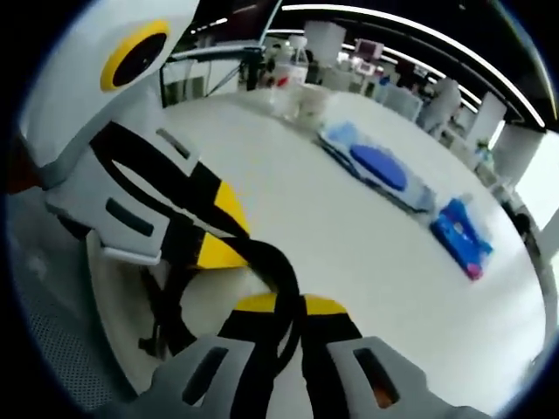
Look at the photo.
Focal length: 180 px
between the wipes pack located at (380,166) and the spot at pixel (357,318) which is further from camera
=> The wipes pack located at (380,166)
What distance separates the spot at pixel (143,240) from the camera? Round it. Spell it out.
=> Six centimetres
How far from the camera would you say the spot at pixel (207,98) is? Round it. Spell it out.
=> Thirty-nine centimetres
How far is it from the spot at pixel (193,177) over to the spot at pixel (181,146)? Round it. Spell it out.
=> Two centimetres
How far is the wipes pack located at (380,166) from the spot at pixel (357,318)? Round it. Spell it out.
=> Twenty-two centimetres
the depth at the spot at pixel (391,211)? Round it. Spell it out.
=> Twenty-one centimetres
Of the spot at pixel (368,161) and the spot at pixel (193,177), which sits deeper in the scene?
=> The spot at pixel (368,161)
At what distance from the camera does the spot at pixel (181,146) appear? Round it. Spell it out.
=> Nine centimetres
